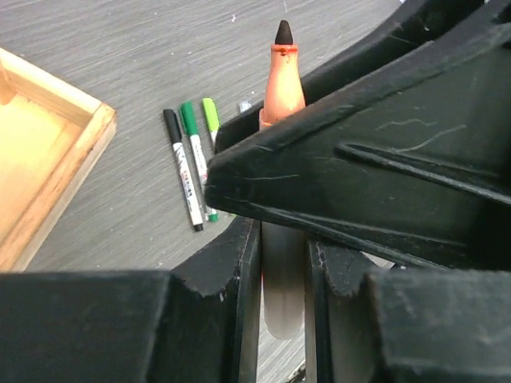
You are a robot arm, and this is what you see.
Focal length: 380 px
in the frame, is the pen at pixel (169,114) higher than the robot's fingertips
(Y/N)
Y.

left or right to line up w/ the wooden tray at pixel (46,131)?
My answer: left.

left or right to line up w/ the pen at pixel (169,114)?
My answer: left.

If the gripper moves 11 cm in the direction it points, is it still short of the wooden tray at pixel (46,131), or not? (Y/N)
Y

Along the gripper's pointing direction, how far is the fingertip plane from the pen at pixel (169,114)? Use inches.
Approx. 9.0 in.

